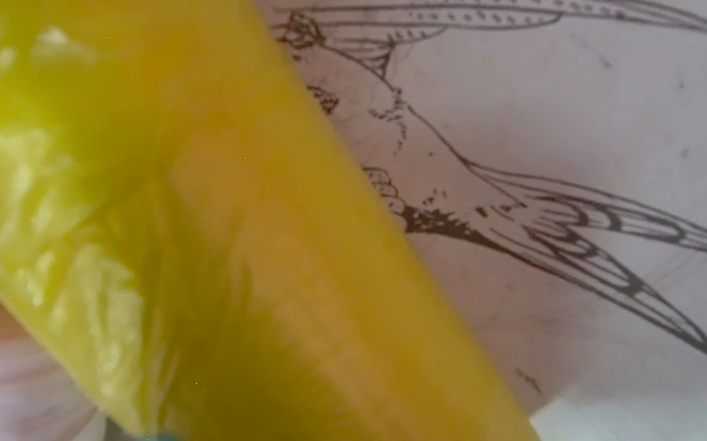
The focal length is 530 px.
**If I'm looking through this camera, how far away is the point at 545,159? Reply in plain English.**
In this image, the depth of the point at 545,159 is roughly 0.098 metres.

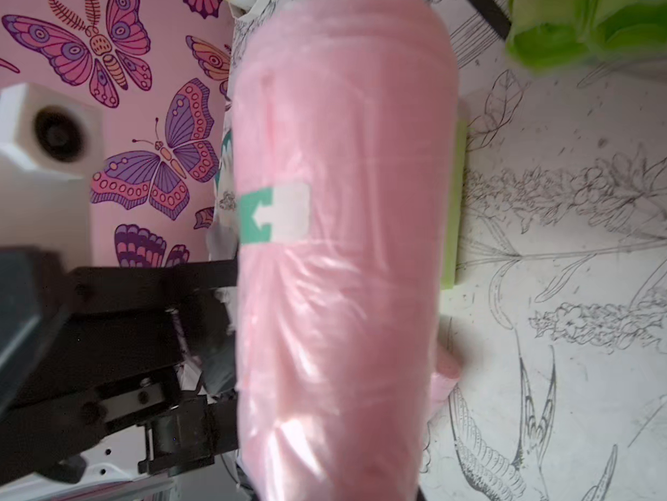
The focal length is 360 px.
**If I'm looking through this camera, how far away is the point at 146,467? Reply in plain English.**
In this image, the depth of the point at 146,467 is roughly 0.408 metres.

